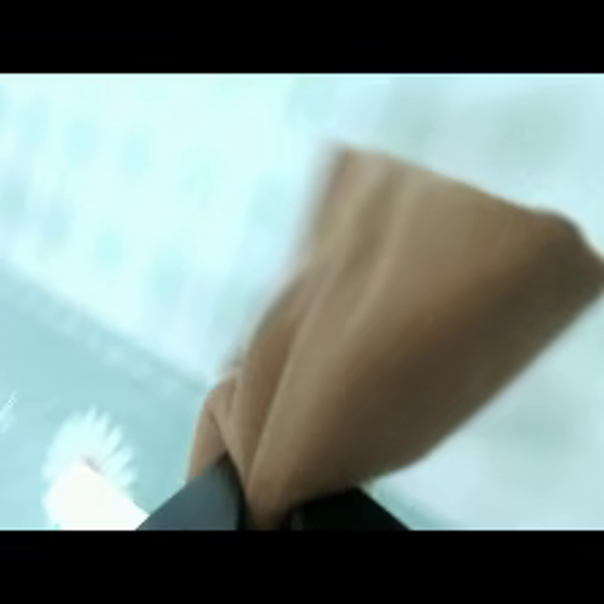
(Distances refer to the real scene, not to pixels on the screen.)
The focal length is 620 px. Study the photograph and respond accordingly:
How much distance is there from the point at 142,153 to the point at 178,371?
7.75 inches

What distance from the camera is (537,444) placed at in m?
0.372

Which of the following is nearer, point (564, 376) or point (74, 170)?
point (564, 376)

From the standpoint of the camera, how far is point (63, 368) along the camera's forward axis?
0.589 metres

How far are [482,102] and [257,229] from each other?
18.0cm

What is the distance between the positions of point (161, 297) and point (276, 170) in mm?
149

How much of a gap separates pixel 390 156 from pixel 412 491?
0.221m

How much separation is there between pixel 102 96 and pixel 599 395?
486 mm

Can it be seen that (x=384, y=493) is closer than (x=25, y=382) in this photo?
Yes

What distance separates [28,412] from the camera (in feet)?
2.000

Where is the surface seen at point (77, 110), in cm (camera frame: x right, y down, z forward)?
(-21.7, -18.5, 60.2)

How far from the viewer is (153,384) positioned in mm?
528

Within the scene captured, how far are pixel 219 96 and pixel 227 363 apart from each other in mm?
215

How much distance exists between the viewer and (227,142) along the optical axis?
0.503 m

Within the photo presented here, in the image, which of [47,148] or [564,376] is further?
[47,148]

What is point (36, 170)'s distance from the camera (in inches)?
24.78

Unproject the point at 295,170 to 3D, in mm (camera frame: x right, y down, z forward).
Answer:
(-5, -97, 466)

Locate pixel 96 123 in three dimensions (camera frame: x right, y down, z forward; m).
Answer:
(-0.194, -0.168, 0.587)

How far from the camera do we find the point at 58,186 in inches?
24.01

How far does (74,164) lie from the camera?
1.961ft

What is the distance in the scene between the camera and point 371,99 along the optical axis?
1.428 feet
